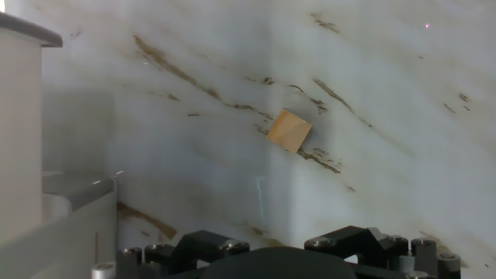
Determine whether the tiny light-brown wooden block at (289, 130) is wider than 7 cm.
nope
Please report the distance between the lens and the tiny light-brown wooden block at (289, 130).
15 in
